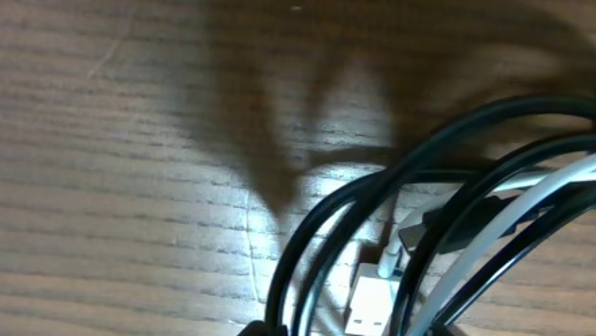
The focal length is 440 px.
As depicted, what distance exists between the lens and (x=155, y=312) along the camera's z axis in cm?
13.5

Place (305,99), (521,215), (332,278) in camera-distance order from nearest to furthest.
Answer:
1. (521,215)
2. (305,99)
3. (332,278)

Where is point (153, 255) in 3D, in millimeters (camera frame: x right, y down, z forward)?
(-40, 25, 126)

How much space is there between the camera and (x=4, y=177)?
4.66 inches

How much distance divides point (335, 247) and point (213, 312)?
0.159 ft

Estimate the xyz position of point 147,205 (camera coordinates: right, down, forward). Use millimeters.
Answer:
(-39, 10, 120)

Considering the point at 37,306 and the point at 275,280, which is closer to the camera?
the point at 275,280

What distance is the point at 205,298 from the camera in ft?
0.43

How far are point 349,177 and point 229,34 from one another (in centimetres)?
4.4

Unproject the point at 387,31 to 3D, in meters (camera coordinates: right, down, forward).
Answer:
(0.020, -0.030, 0.098)

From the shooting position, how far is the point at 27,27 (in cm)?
10.3

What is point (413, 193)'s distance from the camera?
4.41 inches

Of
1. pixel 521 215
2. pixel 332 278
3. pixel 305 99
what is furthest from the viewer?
pixel 332 278

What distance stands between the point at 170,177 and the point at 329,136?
0.04 metres

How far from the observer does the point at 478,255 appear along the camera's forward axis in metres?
0.08

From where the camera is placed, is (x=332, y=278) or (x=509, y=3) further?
(x=332, y=278)

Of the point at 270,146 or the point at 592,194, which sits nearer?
the point at 592,194

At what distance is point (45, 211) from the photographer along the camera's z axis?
4.80 inches

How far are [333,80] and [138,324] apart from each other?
9.5 cm

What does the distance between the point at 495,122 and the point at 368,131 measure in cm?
3.0

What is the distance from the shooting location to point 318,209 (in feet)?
0.37

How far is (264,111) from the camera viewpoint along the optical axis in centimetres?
10.7
